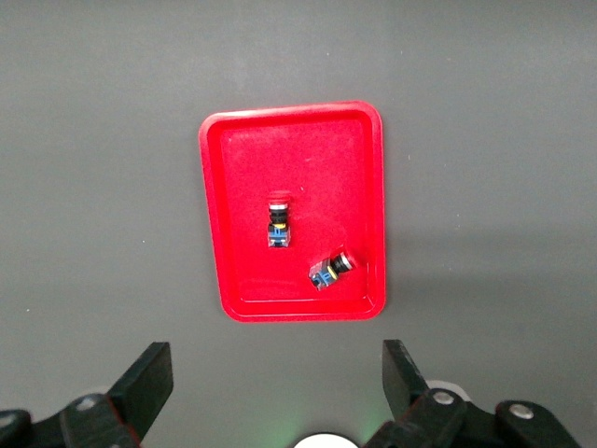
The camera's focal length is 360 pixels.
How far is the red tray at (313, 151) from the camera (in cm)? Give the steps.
True size ≈ 33.0 cm
Edge pixels: (288, 107), (304, 320)
Size in pixels = √((304 − 288)² + (320 − 107)²) = 214 px
Distance from the camera = focal length × true size / size in pixels = 360 × 33.0 / 214 = 55.5 cm
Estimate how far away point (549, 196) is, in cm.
53.0
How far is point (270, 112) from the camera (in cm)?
52.4
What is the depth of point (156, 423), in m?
0.70
